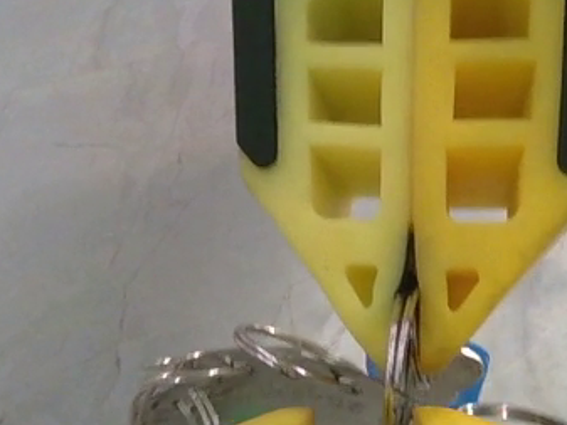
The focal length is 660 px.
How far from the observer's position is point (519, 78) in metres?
0.085

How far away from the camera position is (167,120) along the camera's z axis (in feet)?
1.458

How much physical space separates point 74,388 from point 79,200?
126 millimetres

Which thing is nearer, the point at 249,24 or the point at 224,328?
the point at 249,24

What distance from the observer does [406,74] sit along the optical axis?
8.7 centimetres

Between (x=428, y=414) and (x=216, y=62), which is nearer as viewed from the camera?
(x=428, y=414)

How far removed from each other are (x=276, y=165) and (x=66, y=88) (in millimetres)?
427

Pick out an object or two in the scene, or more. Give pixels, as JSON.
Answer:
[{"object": "tiny blue-headed key", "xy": [471, 370]}]

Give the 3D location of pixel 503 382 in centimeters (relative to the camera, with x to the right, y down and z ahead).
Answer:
(9.7, 7.5, 28.3)

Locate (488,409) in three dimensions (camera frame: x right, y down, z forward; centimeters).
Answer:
(8.7, 8.4, 27.5)

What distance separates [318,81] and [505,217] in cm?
3.4

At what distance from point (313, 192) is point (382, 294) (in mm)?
18

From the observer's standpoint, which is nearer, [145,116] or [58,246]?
[58,246]

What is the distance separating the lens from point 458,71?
86 mm

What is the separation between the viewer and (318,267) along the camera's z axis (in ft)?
0.311

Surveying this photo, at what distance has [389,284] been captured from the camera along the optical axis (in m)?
0.092

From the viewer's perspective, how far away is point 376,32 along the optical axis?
9.7 cm

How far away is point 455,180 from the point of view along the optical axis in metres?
0.093
